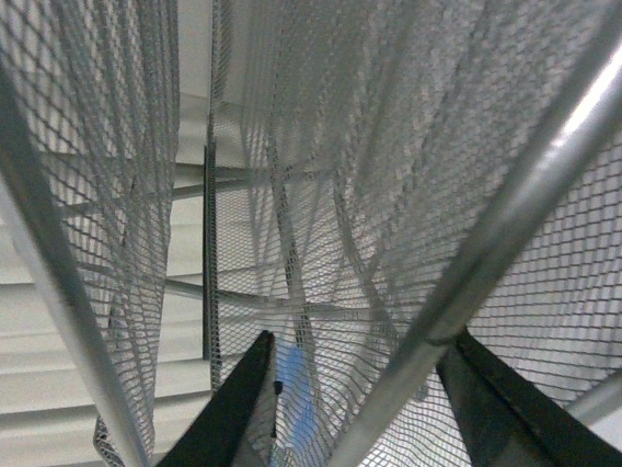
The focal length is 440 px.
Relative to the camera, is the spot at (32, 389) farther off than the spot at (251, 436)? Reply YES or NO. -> YES
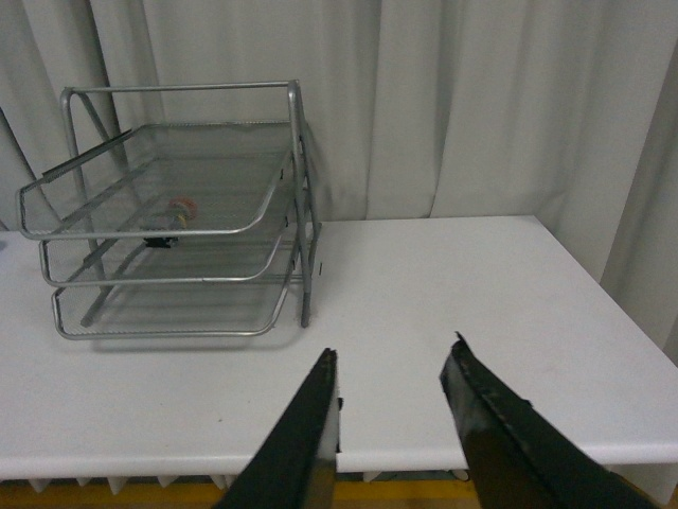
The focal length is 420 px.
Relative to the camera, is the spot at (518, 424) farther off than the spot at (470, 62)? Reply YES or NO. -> NO
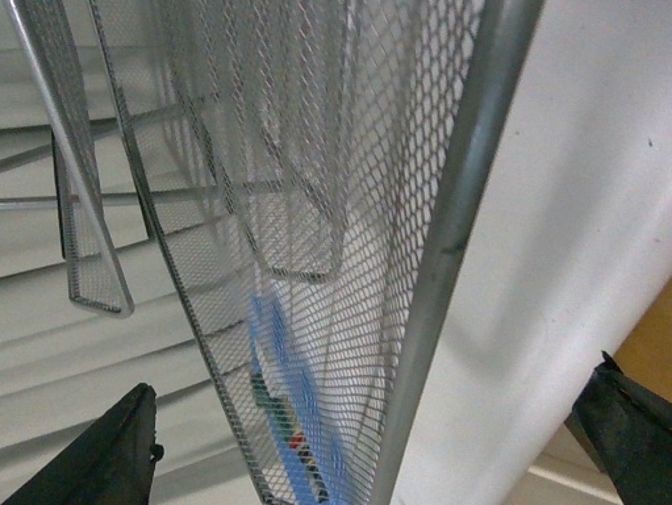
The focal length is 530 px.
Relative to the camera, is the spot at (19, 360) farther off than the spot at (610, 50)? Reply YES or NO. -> YES
